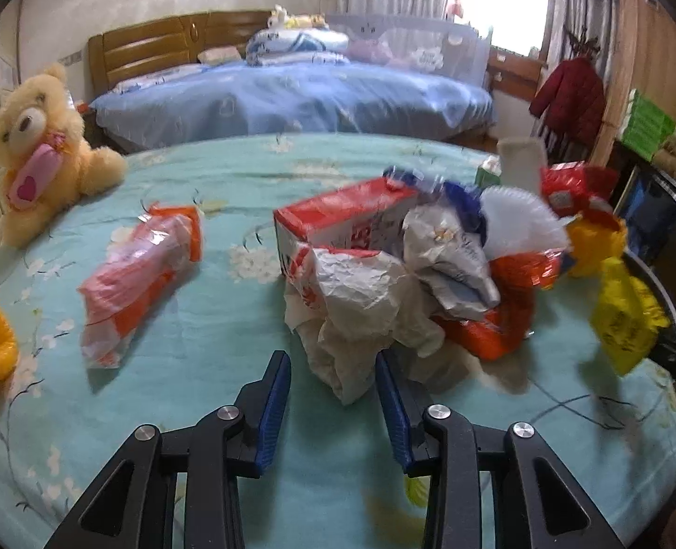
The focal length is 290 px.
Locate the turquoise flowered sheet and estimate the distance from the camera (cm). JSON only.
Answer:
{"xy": [216, 337], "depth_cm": 11.8}

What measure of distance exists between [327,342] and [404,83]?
78.5cm

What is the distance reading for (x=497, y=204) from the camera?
0.13 metres

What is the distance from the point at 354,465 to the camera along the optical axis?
0.278ft

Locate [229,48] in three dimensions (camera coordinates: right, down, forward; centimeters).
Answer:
(-69.6, -149.0, 136.1)

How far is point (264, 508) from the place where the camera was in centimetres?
7.1

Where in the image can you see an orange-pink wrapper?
[141,272]

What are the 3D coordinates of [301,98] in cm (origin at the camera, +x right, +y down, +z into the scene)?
(-5.7, -27.9, 39.5)

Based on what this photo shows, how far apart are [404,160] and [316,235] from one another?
195 millimetres

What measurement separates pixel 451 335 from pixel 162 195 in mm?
234

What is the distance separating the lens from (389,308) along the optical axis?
95 mm

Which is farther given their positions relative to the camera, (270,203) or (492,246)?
(270,203)

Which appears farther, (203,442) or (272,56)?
(272,56)

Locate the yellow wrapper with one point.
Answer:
[622, 321]

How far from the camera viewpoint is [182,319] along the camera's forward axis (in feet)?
0.40

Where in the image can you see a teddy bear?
(44, 150)

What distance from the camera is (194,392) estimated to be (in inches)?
3.87

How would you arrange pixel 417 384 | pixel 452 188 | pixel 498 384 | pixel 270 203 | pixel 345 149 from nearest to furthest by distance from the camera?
pixel 417 384, pixel 498 384, pixel 452 188, pixel 270 203, pixel 345 149

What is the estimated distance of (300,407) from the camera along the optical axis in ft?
0.33

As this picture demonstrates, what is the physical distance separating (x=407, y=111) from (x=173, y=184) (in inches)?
24.56

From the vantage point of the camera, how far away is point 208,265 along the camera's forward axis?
0.489ft
